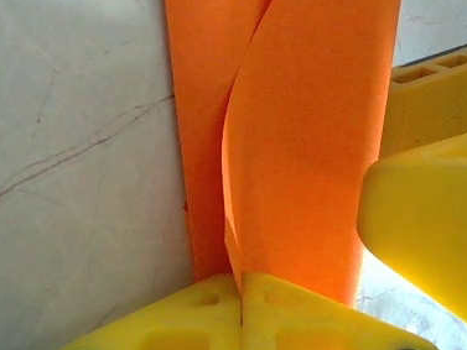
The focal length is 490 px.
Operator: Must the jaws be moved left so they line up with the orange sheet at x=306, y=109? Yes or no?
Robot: No.
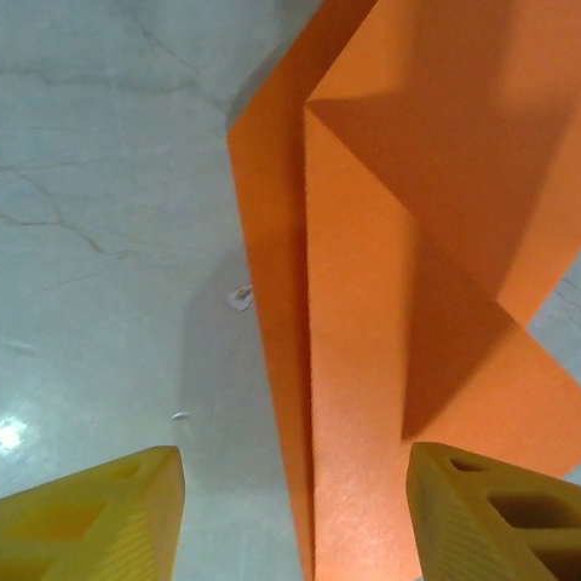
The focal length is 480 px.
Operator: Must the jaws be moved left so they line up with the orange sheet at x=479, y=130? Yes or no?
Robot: No.
